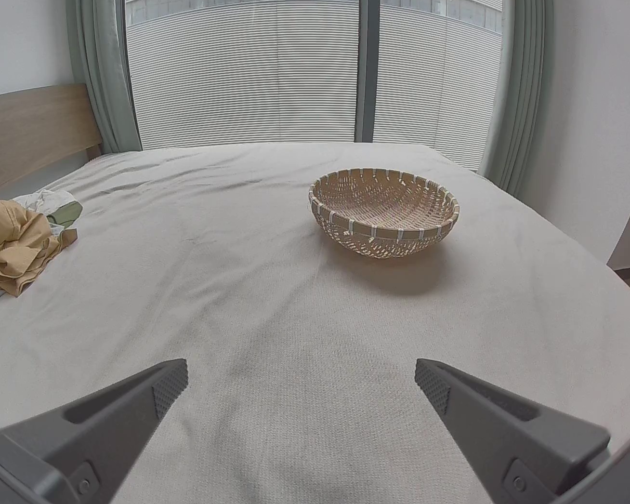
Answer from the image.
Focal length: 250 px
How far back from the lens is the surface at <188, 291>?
around 33.5 centimeters
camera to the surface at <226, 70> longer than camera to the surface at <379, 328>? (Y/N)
Y
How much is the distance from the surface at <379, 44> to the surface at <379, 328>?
around 144.3 centimeters
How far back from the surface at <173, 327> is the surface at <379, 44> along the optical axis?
around 77.5 centimeters
